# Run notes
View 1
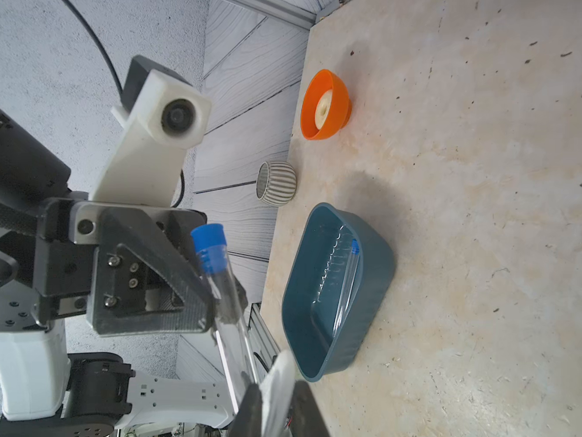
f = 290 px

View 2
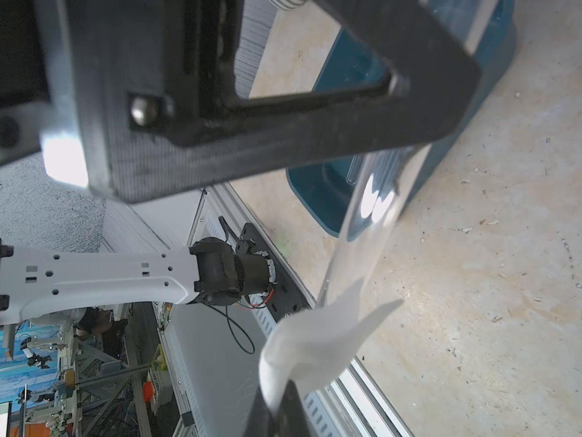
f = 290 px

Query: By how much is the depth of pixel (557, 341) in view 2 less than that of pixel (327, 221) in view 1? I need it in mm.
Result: 248 mm
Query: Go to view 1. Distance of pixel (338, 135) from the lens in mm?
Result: 538 mm
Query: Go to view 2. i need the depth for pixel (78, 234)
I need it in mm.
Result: 603 mm
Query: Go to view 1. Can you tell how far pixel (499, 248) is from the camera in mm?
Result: 284 mm
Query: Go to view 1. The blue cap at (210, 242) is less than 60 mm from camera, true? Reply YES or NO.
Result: NO
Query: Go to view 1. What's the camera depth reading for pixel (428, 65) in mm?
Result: 374 mm
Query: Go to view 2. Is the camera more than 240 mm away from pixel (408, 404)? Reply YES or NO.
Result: YES
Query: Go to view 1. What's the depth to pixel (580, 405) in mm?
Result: 225 mm
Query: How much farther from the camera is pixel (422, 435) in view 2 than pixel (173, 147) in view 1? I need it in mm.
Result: 133 mm
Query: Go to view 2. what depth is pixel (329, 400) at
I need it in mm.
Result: 389 mm
